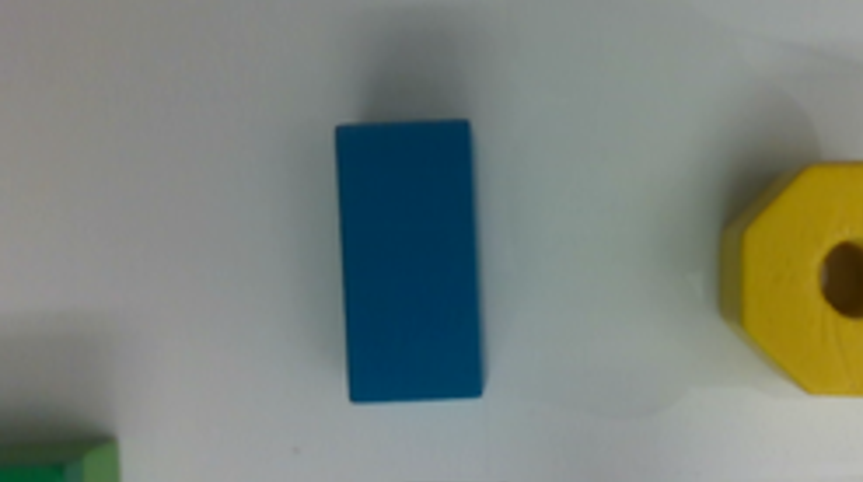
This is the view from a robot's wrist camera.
Q: Compared with the blue rectangular block at (407, 176), which side edge of the frame is the yellow octagonal block at (847, 267) closer to, left or right?
A: right
Q: Which is horizontally closer to the image's left edge, the blue rectangular block at (407, 176) or the yellow octagonal block at (847, 267)?
A: the blue rectangular block
